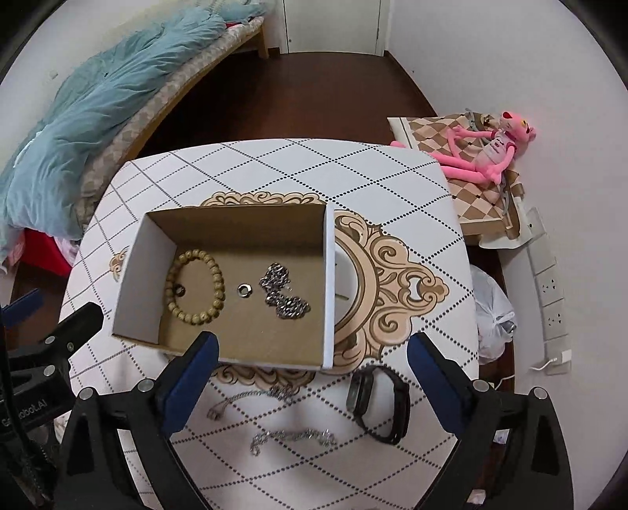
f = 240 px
<question>What's the camera depth reading for the surface at (128, 336), in inches?</question>
<answer>6.3 inches</answer>
<question>As seen in the photo, which lies farther from the camera: the surface at (284, 465) or the surface at (415, 230)?</question>
<answer>the surface at (415, 230)</answer>
<question>Point to any box, then give the depth in inches.</question>
<answer>(329, 283), 6.1 inches</answer>
<question>Find the black watch and give the pixel.</question>
<answer>(379, 404)</answer>
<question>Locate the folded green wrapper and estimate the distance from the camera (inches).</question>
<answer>not visible</answer>
